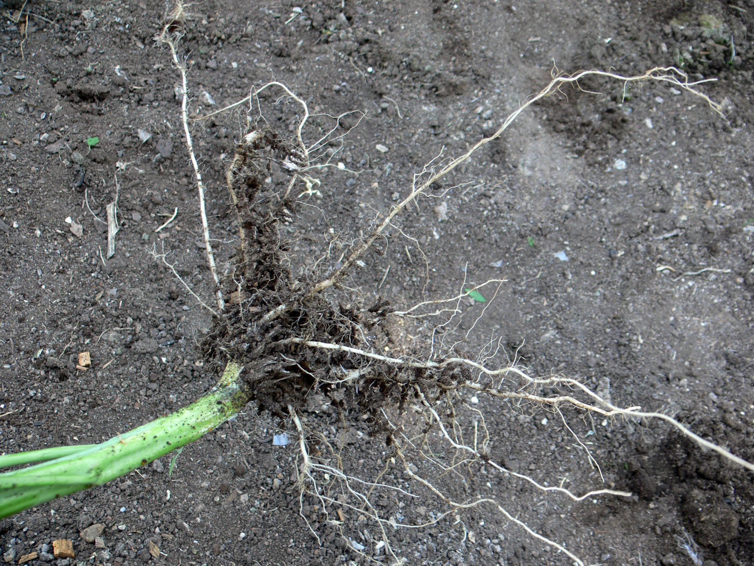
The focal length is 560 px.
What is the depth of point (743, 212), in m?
0.453
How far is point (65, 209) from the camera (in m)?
0.377
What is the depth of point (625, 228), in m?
0.446
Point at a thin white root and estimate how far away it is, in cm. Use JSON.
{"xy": [456, 161], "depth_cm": 32.1}
